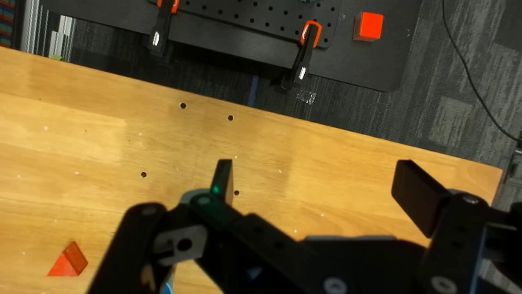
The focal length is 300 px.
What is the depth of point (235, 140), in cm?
52.0
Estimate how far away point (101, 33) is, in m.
1.16
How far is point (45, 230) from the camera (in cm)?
49.6
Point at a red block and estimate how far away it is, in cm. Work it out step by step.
Pixel: (368, 27)
Edge pixels: (354, 25), (382, 29)
Apparent size = √((382 - 354)² + (29 - 25)²) = 28 px
Actual size ≈ 4.7 cm
Depth = focal length · actual size / apparent size = 300 · 4.7 / 28 = 50.4 cm
